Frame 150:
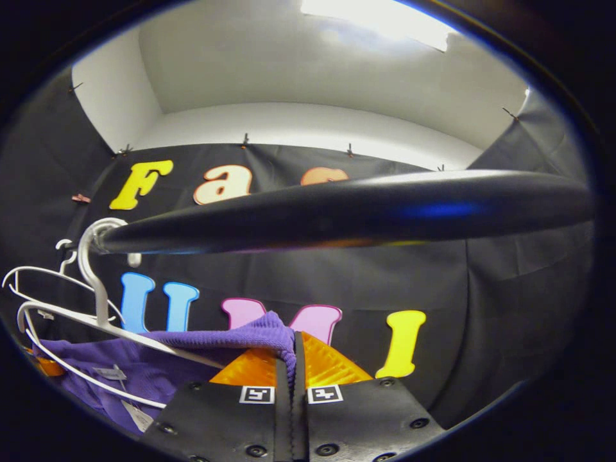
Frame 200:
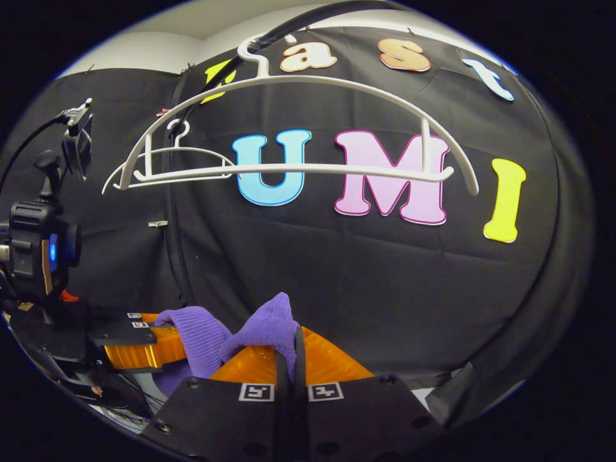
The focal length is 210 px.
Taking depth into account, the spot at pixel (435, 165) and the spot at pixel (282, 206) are 0.477m apart.
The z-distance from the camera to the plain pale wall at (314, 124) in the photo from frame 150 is 1.349m.
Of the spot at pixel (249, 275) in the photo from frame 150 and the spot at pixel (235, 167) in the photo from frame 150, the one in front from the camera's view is the spot at pixel (249, 275) in the photo from frame 150.
